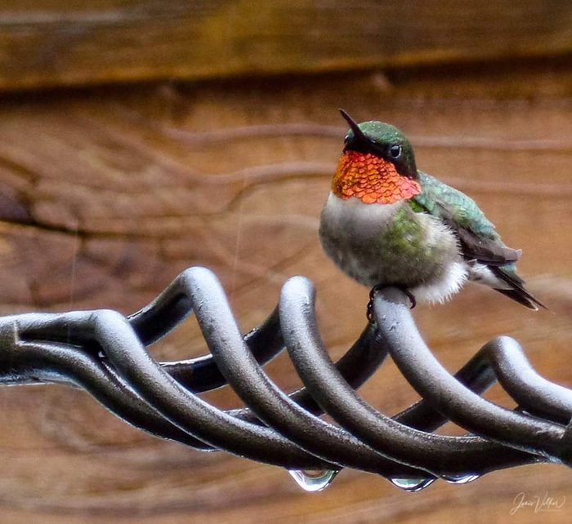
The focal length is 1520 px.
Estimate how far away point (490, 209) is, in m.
0.395
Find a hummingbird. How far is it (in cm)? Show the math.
Pixel: (409, 225)
Edge pixels: (336, 170), (537, 308)
Size in the image = sqrt((537 - 336)^2 + (308 - 170)^2) = 244 px
Actual size ≈ 6.0 cm
Distance = focal length * actual size / size in the image = 1520 * 6.0 / 244 = 37.4 cm
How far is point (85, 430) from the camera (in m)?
0.388
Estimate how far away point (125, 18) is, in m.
0.375
